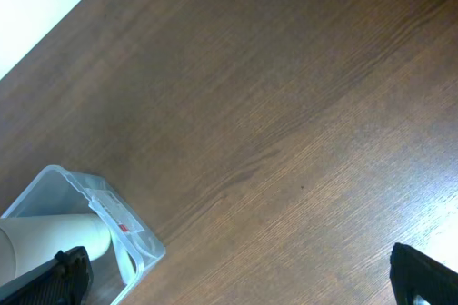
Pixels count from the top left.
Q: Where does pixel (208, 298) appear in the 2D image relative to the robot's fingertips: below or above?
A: below
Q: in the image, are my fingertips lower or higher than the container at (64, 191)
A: lower
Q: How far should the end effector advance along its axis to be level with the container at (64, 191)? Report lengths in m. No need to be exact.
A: 0.29
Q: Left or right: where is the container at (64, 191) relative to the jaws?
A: left
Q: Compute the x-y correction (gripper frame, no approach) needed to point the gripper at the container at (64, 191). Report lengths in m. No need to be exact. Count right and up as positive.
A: (-0.25, -0.15)
